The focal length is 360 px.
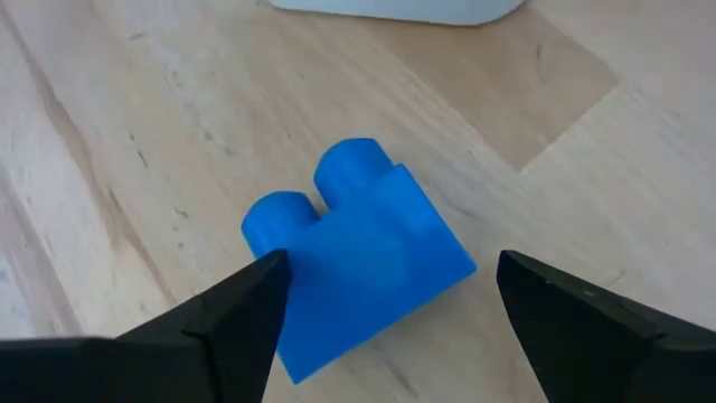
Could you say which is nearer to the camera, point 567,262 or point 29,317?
point 567,262

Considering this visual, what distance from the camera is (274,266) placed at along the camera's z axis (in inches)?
3.63

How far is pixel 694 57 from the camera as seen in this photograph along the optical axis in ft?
0.383

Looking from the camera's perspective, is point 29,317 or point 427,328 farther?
point 29,317

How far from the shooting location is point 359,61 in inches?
5.45

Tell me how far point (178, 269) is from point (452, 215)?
10.7 cm

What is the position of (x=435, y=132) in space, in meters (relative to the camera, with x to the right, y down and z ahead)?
(0.027, -0.025, 0.130)

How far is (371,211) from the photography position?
0.104 meters

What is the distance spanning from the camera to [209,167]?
0.477ft

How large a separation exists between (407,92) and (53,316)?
0.172 metres

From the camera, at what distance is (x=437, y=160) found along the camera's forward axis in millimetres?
129

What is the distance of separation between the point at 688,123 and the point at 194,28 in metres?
0.187

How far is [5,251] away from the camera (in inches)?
6.26

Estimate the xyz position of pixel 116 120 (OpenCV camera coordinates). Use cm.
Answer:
(-10.6, -3.6, 15.6)

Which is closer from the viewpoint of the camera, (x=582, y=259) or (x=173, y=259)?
(x=582, y=259)

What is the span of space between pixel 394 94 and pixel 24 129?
0.170m

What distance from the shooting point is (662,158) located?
11.5cm

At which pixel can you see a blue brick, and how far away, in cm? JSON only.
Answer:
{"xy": [358, 258], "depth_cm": 10.4}
